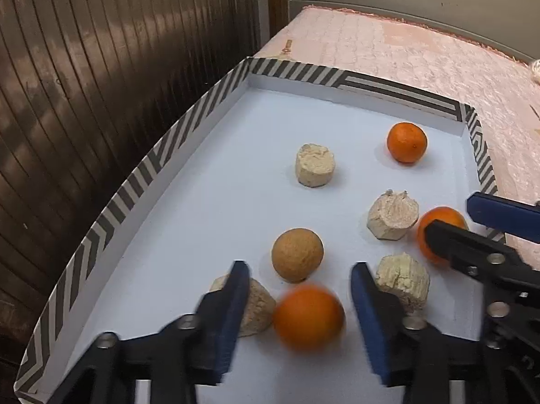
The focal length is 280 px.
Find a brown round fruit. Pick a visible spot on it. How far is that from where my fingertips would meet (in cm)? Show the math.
Where the fingertips would meet: at (297, 276), depth ~ 13.1 cm
Brown round fruit: at (297, 253), depth ~ 13.7 cm
Forward = object depth - fingertip depth = 13.7 - 13.1 = 0.6 cm
Right of the fingertips ~ 0.0 cm
Down from the fingertips ~ -1.0 cm
Distance = sqrt(forward**2 + right**2 + down**2) = sqrt(0.6**2 + 0.0**2 + (-1.0)**2) = 1.2 cm
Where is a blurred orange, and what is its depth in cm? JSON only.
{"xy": [309, 319], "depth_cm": 10.8}
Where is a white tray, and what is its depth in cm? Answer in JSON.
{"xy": [192, 137], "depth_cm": 20.6}
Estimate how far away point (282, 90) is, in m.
0.264
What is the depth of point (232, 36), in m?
0.525
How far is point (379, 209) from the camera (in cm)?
16.1
